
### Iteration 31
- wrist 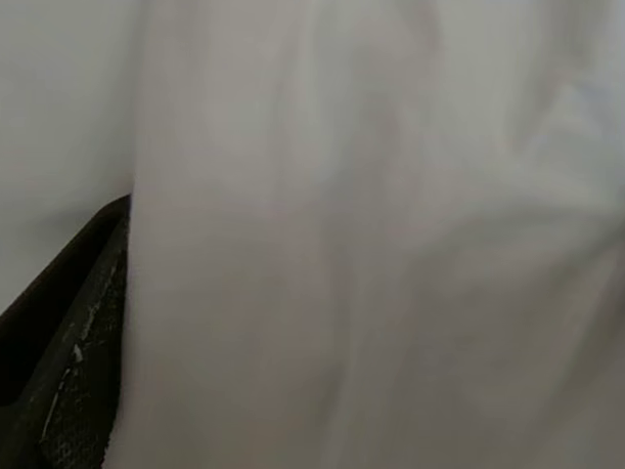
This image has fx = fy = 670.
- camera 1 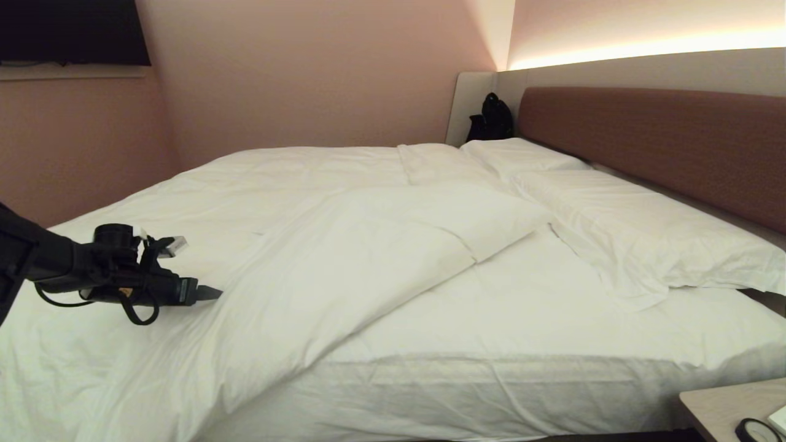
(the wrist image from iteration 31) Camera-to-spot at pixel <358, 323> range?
127 millimeters

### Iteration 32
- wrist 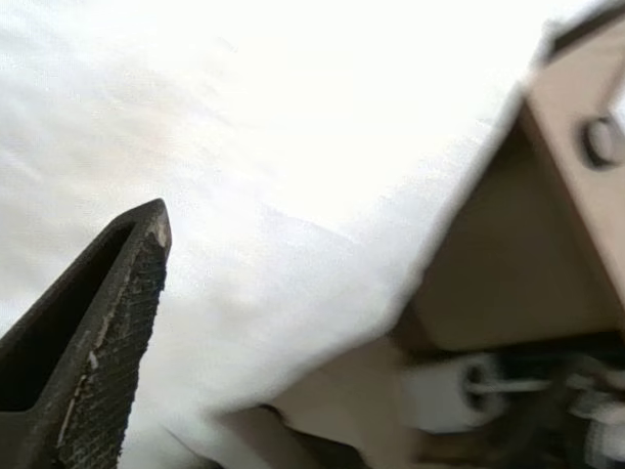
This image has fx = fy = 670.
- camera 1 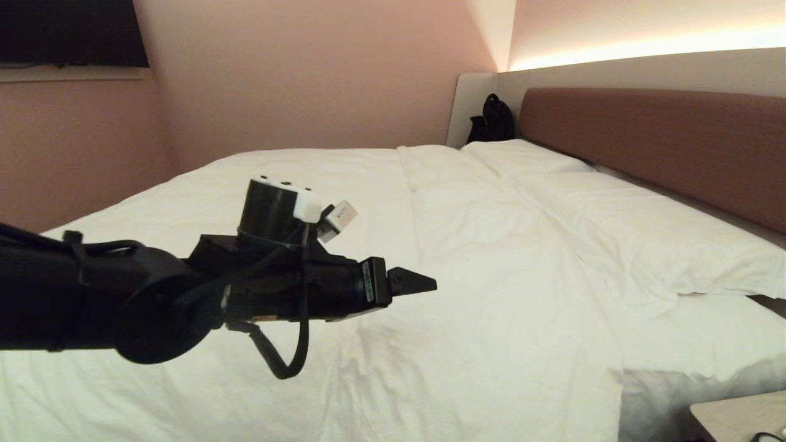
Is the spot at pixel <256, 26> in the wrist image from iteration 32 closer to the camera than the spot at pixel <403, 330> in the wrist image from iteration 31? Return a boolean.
false
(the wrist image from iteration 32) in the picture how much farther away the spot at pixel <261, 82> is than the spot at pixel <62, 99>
74 millimeters
